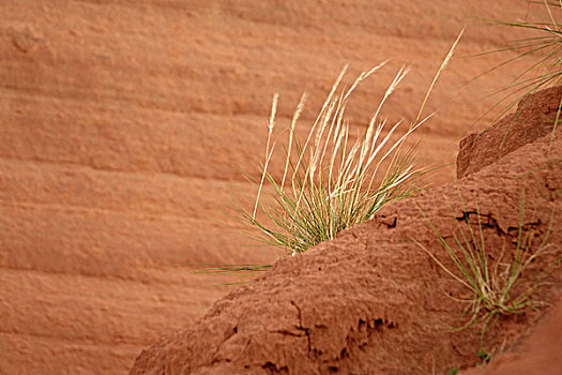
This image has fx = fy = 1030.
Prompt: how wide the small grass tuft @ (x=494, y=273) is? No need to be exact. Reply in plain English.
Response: The small grass tuft @ (x=494, y=273): about 0.2 meters.

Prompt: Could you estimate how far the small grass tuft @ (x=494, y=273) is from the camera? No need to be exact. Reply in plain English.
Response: 1.7 meters.

